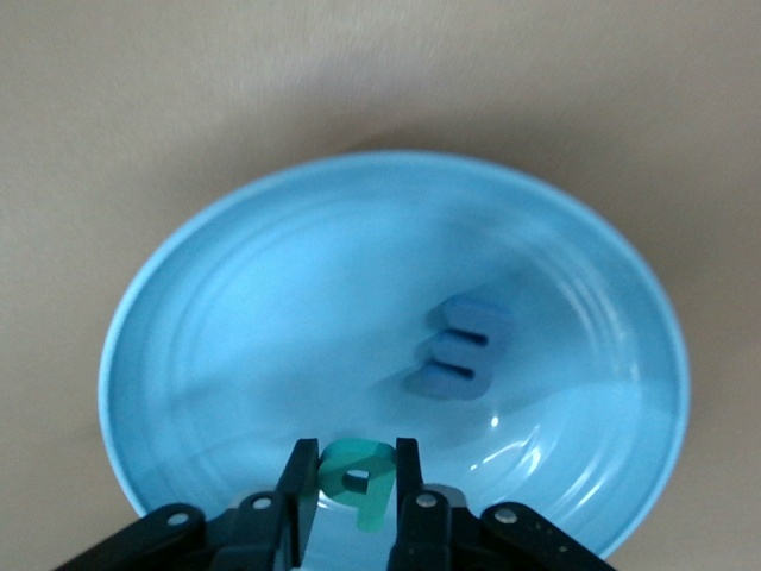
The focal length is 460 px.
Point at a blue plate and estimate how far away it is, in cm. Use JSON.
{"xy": [274, 327], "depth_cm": 15.9}
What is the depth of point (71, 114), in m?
0.140
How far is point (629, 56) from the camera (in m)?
0.136
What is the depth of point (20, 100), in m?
0.138
